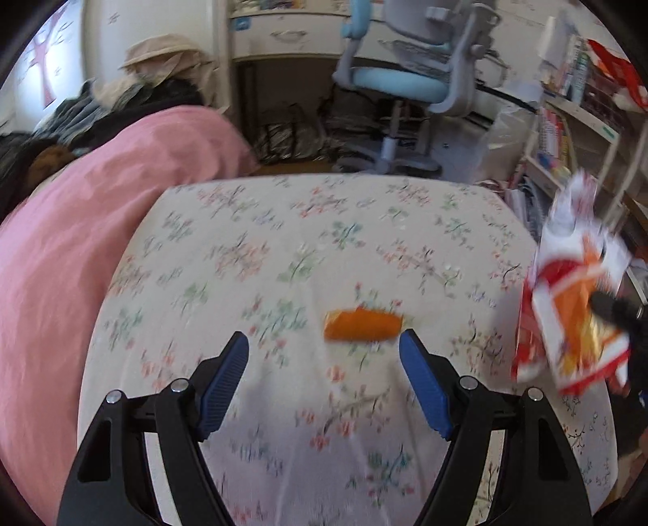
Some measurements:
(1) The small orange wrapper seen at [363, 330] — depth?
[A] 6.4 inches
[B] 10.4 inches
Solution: A
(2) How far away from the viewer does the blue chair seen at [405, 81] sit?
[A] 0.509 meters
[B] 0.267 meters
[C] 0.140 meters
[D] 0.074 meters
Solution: A
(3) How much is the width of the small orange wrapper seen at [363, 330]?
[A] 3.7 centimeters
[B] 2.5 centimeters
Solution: B
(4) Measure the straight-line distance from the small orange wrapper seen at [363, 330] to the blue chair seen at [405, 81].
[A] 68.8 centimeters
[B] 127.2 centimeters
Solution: A
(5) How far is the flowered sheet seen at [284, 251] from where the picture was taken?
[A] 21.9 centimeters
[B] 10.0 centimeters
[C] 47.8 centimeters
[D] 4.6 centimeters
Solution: A
